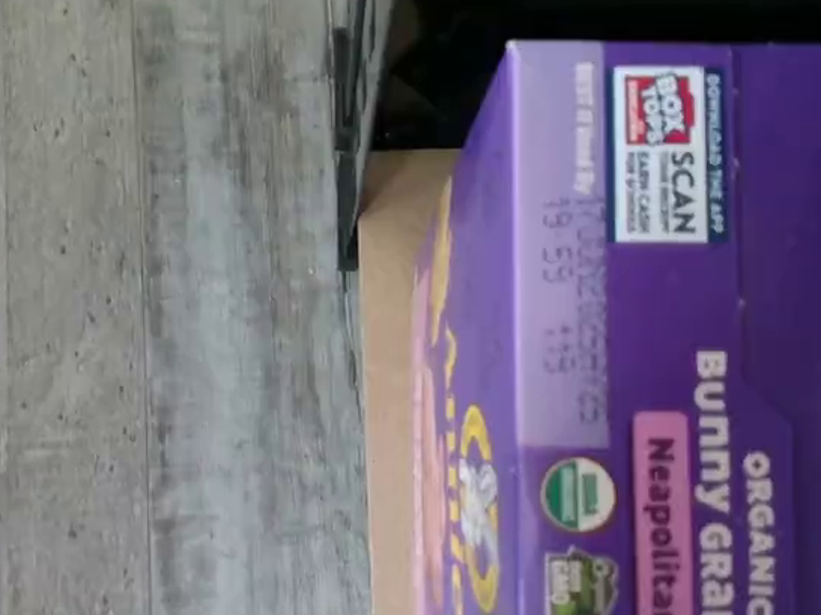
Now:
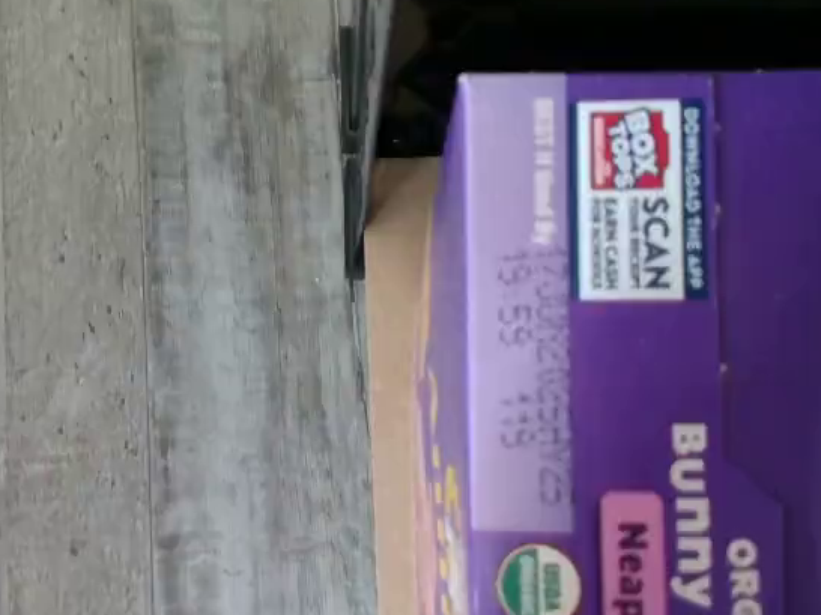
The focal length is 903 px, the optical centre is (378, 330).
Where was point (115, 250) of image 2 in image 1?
[114, 242]
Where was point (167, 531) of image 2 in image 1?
[164, 514]
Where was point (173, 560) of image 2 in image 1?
[170, 542]
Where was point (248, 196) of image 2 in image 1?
[244, 190]
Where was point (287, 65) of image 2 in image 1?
[283, 66]
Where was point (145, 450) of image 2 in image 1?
[142, 436]
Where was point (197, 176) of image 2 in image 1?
[195, 172]
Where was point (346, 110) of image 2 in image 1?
[340, 108]
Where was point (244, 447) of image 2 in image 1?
[239, 433]
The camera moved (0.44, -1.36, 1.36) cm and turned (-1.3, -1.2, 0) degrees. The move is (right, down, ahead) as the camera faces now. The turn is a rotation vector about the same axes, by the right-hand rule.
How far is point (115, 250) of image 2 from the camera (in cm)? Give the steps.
In image 1: (114, 242)
Lens distortion: small
With the camera's turn undone = (114, 242) rotated by (1.3, 1.2, 0) degrees = (134, 222)
Parallax in y = 222 − 250 = -28 px
Pixels from centre = 222 − 330 = -108 px
Depth = (focal length × move down − pixels from centre × move ahead) ÷ parallax = (903 × (-1.36) − (-108) × 1.36) ÷ (-28) = (-1228.08 − (-146.88)) ÷ (-28) = -1081.2 ÷ (-28) = 38.6 cm
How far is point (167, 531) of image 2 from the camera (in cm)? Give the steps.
In image 1: (164, 514)
Lens distortion: small
With the camera's turn undone = (164, 514) rotated by (1.3, 1.2, 0) degrees = (185, 492)
Parallax in y = 492 − 531 = -39 px
Pixels from centre = 492 − 330 = 162 px
Depth = (focal length × move down − pixels from centre × move ahead) ÷ parallax = (903 × (-1.36) − 162 × 1.36) ÷ (-39) = (-1228.08 − 220.32) ÷ (-39) = -1448.4 ÷ (-39) = 37.1 cm
